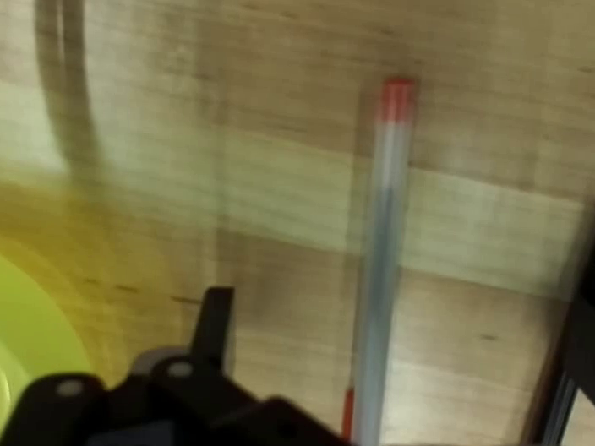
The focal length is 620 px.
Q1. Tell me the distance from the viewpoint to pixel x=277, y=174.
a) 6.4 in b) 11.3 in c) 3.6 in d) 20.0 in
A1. a)

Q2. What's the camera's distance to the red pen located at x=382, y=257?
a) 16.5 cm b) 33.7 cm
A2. a)

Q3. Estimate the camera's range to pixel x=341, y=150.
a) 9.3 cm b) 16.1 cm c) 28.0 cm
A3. b)

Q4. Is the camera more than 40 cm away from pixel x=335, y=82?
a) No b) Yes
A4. a)

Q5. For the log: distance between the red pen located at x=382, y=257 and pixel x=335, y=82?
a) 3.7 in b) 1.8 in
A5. b)

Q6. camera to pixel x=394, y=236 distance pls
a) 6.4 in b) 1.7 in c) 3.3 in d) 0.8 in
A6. a)

